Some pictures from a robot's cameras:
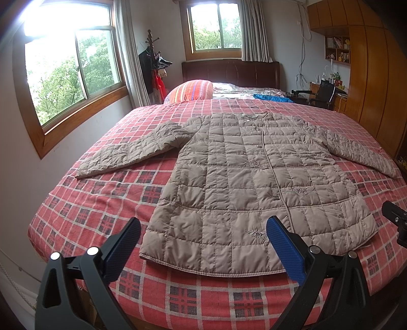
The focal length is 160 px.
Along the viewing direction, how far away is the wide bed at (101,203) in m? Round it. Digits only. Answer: 0.4
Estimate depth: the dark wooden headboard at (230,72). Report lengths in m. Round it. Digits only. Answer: 2.4
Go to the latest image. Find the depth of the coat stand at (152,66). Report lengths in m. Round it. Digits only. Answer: 1.9
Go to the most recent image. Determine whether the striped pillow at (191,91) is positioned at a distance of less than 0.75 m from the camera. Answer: no
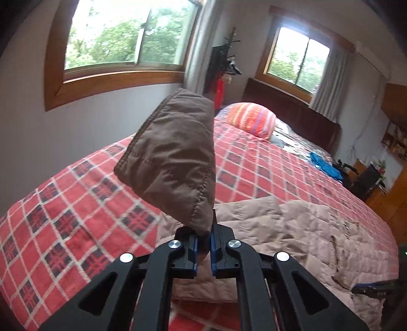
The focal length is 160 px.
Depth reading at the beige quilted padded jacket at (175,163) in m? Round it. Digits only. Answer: 0.1
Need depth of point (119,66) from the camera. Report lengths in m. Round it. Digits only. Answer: 0.9
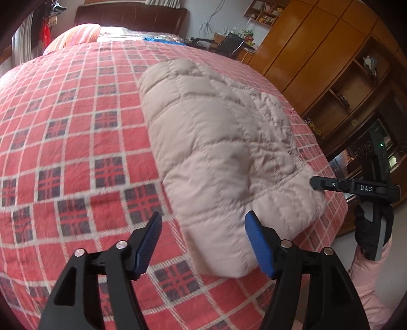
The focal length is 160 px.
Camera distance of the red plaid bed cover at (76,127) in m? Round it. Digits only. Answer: 0.2
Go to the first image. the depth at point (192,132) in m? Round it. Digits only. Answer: 0.5
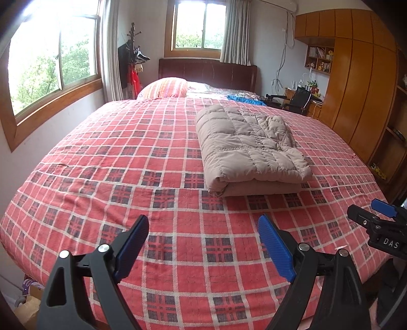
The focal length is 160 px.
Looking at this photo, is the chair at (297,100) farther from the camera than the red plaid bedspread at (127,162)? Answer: yes
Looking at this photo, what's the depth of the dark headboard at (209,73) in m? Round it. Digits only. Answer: 2.4
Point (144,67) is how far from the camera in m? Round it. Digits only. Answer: 2.3
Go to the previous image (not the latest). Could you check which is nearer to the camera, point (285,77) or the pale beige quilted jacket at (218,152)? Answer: pale beige quilted jacket at (218,152)
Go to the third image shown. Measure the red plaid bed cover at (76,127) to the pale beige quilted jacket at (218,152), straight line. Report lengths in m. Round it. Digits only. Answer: 0.2
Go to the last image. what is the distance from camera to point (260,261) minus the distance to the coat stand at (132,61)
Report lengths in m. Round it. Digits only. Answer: -1.5
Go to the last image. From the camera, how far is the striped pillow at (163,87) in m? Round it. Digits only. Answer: 1.4
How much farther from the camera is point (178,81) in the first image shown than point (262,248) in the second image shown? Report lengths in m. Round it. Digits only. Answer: 2.4
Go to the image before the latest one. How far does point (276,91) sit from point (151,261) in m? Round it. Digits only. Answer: 0.8
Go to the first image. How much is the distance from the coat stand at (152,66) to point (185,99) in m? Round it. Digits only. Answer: 1.2
